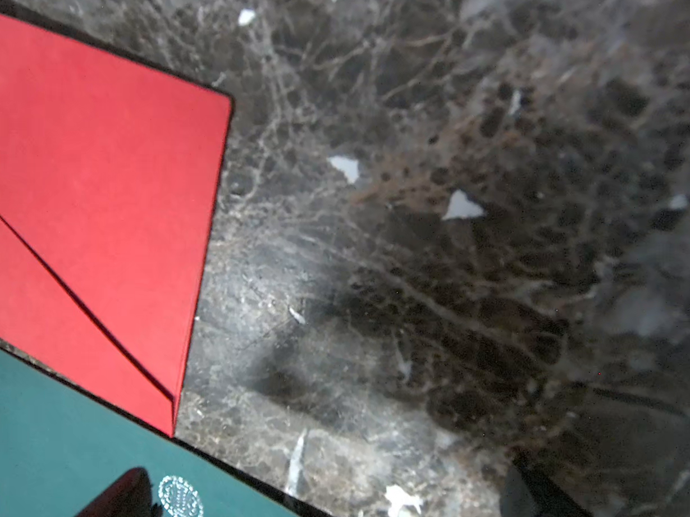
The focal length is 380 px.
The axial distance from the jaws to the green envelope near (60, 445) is 5 centimetres.
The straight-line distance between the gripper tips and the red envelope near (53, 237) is 12 centimetres.
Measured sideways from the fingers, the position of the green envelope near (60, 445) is 12 centimetres to the left.
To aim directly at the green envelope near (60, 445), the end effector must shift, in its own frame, down.
